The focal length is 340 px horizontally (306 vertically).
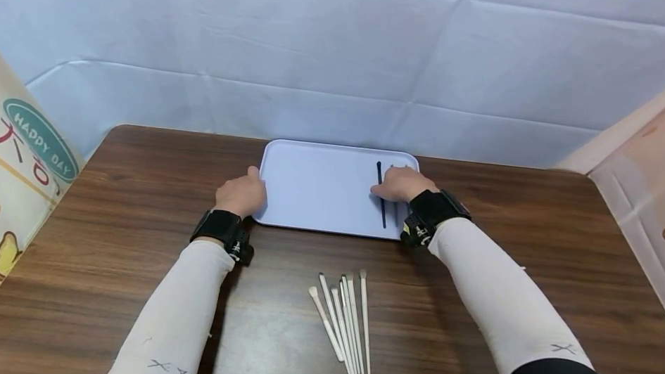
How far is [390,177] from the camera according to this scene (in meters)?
0.591

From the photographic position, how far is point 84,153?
0.675m

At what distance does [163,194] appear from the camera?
1.957ft

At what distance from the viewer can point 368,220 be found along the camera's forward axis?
1.989 ft

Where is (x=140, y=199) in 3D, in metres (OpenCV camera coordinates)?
(-0.353, 0.026, 0.583)

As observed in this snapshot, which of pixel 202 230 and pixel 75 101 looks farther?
pixel 75 101

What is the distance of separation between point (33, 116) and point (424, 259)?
783mm

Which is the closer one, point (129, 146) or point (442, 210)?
point (442, 210)

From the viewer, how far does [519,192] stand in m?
0.690

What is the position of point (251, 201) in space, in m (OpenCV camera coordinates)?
(-0.130, 0.026, 0.530)

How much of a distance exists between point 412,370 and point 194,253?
0.338 metres

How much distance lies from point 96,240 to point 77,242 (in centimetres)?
3.2

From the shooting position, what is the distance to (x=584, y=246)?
62.7 centimetres

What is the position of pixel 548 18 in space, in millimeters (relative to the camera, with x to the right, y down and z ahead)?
(266, -233, 452)

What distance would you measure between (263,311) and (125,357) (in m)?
0.211

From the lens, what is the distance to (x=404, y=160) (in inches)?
27.67

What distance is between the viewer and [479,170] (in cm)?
71.9

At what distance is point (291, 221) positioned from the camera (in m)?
0.587

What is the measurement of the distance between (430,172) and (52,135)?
78.5cm

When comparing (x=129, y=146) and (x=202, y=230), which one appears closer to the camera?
(x=202, y=230)

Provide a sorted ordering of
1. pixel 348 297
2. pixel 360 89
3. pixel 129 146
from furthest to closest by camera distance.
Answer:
1. pixel 129 146
2. pixel 360 89
3. pixel 348 297

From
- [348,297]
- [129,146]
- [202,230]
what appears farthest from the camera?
[129,146]

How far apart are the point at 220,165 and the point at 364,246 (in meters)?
0.330
